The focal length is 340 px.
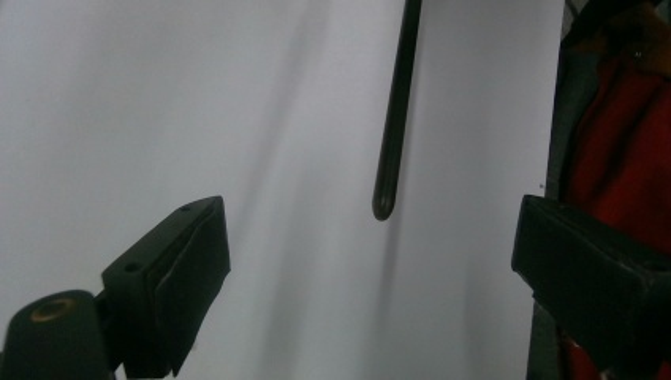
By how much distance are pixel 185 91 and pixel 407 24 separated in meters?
0.13

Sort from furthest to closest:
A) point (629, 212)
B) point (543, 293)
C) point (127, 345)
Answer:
point (629, 212)
point (543, 293)
point (127, 345)

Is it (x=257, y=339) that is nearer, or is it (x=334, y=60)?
(x=257, y=339)

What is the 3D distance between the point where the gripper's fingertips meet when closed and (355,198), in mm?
61

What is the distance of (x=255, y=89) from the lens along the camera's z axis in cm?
18.2

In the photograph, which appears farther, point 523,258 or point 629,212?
point 629,212

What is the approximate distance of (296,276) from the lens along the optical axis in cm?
16.3

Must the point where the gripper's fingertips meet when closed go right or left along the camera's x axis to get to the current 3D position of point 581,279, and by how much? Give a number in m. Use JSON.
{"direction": "right", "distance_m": 0.042}

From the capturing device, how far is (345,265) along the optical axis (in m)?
0.17

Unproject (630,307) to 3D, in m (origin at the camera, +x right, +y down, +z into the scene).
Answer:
(0.052, 0.021, 0.061)

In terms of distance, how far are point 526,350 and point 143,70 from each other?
240mm

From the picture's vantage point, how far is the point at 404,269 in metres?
0.17

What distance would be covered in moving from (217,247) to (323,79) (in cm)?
12.6

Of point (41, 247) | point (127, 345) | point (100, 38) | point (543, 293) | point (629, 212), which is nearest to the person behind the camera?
point (127, 345)

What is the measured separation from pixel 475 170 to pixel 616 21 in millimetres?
332

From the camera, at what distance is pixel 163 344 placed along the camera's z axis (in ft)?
0.21

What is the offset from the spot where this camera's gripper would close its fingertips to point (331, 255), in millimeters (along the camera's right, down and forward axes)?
(-12, 24, 53)

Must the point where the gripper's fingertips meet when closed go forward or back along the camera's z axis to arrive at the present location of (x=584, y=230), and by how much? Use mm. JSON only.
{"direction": "back", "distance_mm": 40}

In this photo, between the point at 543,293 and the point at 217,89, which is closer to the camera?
the point at 543,293

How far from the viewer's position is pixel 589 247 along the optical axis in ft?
0.23

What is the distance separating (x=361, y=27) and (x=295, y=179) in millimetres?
98

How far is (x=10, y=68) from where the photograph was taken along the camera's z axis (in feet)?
0.56

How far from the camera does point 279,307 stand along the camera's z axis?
159 millimetres

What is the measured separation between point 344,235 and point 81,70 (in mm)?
159

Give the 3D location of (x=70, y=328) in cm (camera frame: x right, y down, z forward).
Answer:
(-4.2, 2.2, 5.4)

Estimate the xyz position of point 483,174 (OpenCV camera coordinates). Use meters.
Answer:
(0.079, -0.008, 0.183)

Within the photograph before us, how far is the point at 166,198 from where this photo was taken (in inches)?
6.50
